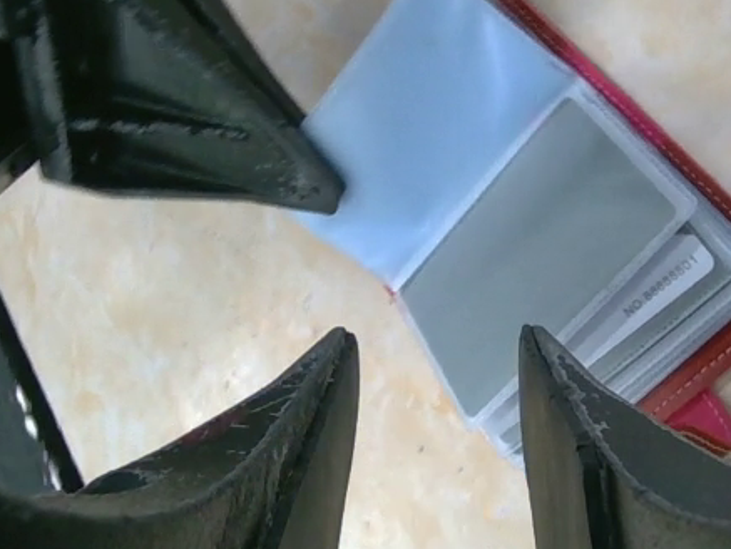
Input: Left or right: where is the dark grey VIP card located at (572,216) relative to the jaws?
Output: right
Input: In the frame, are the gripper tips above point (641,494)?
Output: Yes
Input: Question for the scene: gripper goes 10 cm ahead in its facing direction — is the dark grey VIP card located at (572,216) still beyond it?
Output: No
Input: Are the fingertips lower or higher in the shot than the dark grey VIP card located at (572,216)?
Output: Lower
